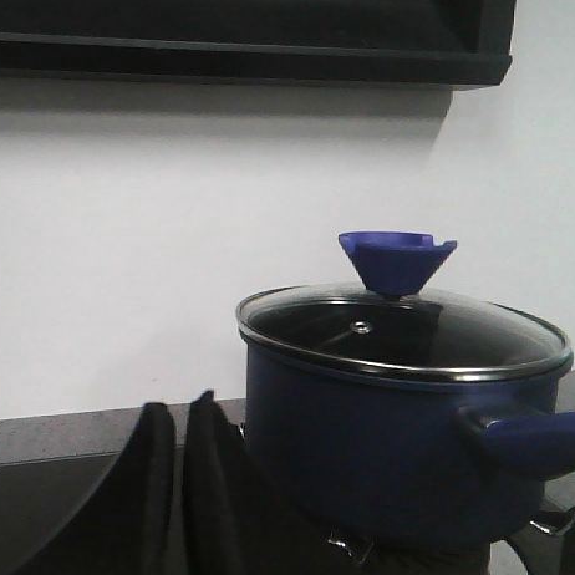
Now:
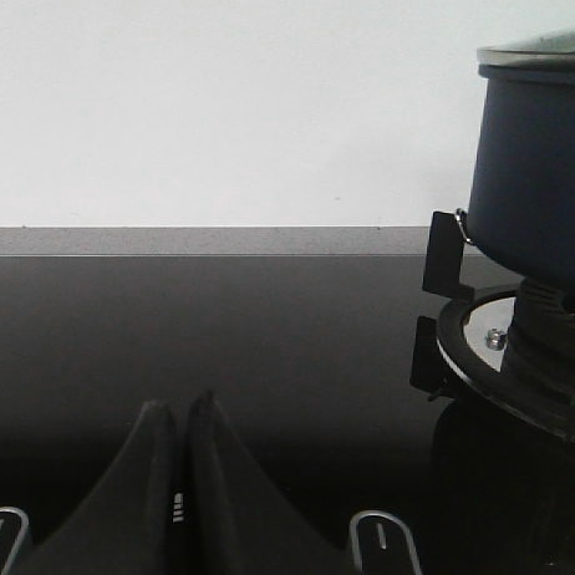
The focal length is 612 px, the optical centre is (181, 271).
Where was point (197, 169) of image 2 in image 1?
[20, 363]
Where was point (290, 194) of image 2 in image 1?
[111, 379]
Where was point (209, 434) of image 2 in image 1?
on the gripper
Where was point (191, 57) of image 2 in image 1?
[9, 264]
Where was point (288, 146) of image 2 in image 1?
[106, 337]
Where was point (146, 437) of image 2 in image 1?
on the gripper
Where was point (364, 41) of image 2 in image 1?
[164, 247]
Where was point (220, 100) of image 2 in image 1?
[40, 300]
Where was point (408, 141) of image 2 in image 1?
[210, 327]
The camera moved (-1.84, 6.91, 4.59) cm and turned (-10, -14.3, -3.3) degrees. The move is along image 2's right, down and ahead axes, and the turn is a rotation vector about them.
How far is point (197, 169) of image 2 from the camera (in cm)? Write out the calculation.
Same point in image 1: (20, 363)
Lens distortion: small
Without the rotation = (20, 363) rotated by (10, 14.3, 3.3) degrees = (176, 249)
Shift in y = 249 - 169 = 80 px
Pixels from centre = 249 - 271 = -22 px
Depth = (focal length * move down - pixels from centre * move ahead) / shift = (612 * 6.91 - (-22) * 4.59) / 80 = (4228.92 - (-100.98)) / 80 = 4329.9 / 80 = 54.1 cm
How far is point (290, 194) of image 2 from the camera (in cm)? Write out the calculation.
Same point in image 1: (111, 379)
Lens distortion: small
Without the rotation = (111, 379) rotated by (10, 14.3, 3.3) degrees = (262, 271)
Shift in y = 271 - 194 = 77 px
Pixels from centre = 271 - 271 = 0 px
Depth = (focal length * move down - pixels from centre * move ahead) / shift = (612 * 6.91 - 0 * 4.59) / 77 = (4228.92 - 0) / 77 = 4228.92 / 77 = 54.9 cm
